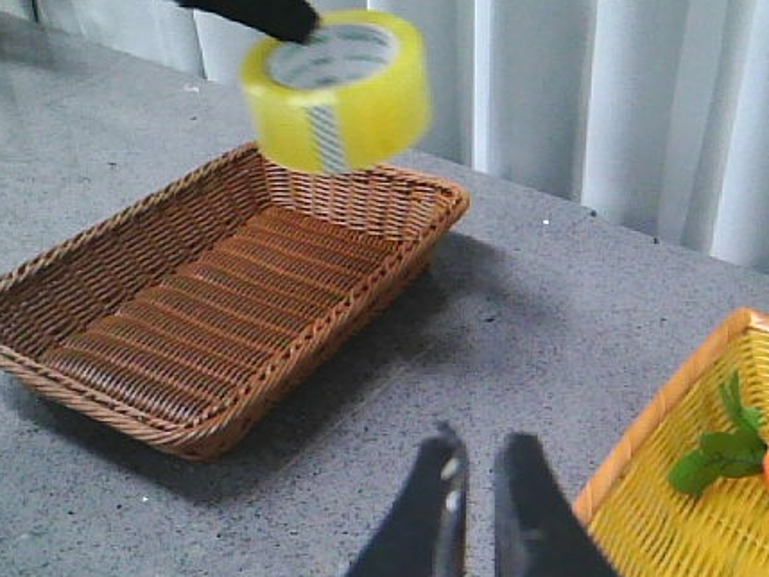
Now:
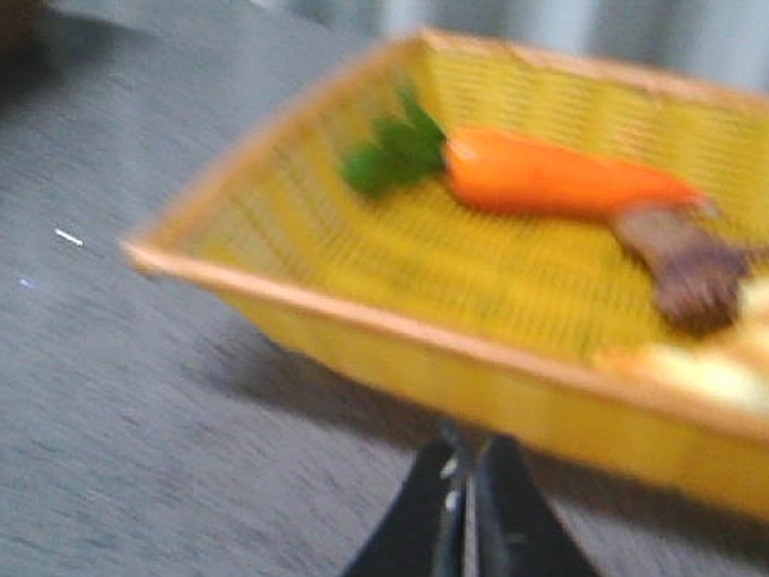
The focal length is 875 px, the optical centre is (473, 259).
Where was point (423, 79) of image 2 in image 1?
[744, 361]
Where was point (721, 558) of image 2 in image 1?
out of view
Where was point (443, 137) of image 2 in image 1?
[762, 443]
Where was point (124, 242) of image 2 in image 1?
hidden
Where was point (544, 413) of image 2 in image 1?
out of view
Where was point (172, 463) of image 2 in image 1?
out of view
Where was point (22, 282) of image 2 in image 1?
hidden
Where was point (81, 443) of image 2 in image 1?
out of view
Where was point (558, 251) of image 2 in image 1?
out of view
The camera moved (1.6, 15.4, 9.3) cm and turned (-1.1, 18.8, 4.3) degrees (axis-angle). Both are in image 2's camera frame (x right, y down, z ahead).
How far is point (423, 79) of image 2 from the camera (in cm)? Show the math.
Same point in image 1: (744, 361)
Lens distortion: small
Without the rotation = (744, 361) rotated by (1.1, -18.8, -4.3) degrees = (455, 331)
Parallax in y = 331 - 79 = 252 px
Pixels from centre = 331 - 259 = 72 px
Depth = (focal length * move down - pixels from centre * move ahead) / parallax = (875 * 15.4 - 72 * 9.3) / 252 = (13475 - 669.6) / 252 = 12805.4 / 252 = 50.8 cm
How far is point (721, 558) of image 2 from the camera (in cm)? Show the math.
Same point in image 1: out of view, so can't triangulate
Depth ~ 29.5 cm
